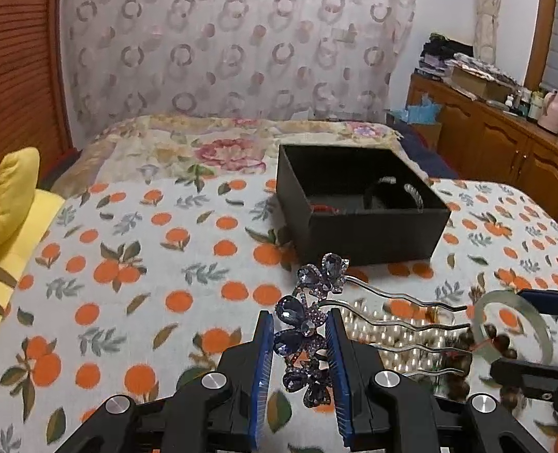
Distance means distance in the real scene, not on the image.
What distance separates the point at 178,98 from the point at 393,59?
1.498m

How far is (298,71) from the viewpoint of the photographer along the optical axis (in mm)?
1947

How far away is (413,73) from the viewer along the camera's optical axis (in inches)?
80.64

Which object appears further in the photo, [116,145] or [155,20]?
[155,20]

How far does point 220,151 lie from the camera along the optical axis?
1.146 metres

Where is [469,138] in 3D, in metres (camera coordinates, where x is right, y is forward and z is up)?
(1.101, 1.570, 0.528)

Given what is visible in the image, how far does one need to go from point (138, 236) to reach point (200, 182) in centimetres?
11.0

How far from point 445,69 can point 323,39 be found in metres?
0.849

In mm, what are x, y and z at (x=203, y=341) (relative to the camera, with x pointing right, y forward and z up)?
(-50, 196, -75)

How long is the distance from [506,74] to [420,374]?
213.3cm

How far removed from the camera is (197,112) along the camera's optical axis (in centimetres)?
199.0

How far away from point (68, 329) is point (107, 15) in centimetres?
210.9

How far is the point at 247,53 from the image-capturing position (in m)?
1.823

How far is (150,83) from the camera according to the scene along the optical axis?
180.0 cm

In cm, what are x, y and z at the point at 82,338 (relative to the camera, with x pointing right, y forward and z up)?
(-14.0, 18.4, -7.6)

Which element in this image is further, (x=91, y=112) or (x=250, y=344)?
(x=91, y=112)

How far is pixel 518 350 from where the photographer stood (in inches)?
7.47

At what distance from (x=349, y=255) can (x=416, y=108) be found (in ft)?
6.056

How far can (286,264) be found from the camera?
0.262 meters

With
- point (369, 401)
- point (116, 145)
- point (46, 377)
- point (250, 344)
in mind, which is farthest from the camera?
point (116, 145)

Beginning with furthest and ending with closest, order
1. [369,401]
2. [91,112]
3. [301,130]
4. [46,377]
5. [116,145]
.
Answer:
1. [91,112]
2. [301,130]
3. [116,145]
4. [46,377]
5. [369,401]

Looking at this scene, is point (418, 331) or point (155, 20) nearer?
point (418, 331)

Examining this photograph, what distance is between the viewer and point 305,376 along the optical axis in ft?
0.357
